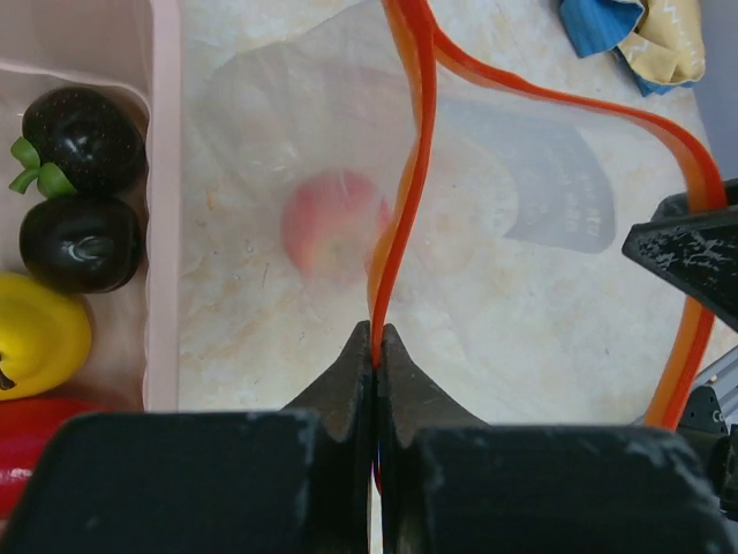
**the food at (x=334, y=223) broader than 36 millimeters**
yes

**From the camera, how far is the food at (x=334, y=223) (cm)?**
approx. 37.3 centimeters

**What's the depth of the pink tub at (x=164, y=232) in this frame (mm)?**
approx. 191 millimeters

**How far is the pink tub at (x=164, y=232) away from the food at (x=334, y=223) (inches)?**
approx. 7.6 inches

